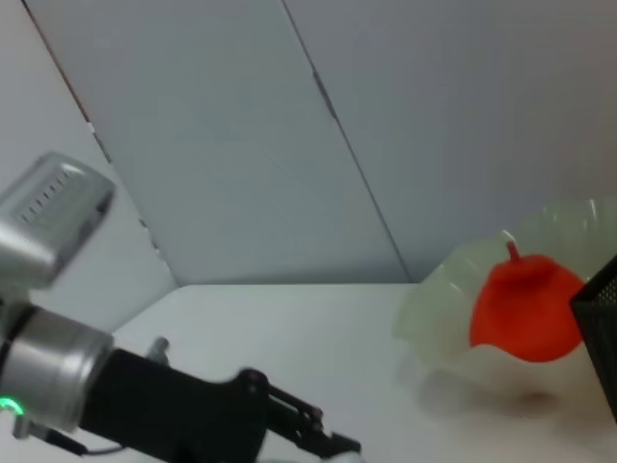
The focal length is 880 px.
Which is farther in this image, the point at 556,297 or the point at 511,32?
the point at 511,32

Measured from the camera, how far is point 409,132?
2.492 ft

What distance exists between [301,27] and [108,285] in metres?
0.474

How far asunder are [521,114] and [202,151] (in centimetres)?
40.1

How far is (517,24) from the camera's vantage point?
638mm

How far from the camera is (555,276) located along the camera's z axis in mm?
581

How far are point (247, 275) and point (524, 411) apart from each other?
20.49 inches

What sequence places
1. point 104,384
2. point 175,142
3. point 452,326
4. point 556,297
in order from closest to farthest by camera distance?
point 104,384 → point 556,297 → point 452,326 → point 175,142

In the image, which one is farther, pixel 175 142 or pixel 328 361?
pixel 175 142

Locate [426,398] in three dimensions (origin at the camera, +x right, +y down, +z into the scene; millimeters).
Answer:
(83, 117, 630)

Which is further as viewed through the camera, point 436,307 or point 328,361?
point 328,361

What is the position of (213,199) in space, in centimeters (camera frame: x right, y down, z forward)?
(-10.8, -3.7, 100.3)

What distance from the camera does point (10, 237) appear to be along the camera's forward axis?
16.41 inches

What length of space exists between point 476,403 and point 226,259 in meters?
0.505

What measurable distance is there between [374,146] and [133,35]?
12.37 inches

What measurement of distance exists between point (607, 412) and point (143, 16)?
608mm

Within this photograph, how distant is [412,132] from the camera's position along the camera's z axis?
0.758m

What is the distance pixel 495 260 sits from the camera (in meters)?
0.681

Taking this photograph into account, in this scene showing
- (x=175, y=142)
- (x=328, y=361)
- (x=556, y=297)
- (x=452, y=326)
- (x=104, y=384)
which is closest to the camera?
(x=104, y=384)

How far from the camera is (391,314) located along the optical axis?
2.561 feet

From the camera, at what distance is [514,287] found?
22.90 inches

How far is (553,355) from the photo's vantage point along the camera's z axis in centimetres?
54.7

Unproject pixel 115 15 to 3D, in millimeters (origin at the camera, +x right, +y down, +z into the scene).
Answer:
(-207, -232, 937)
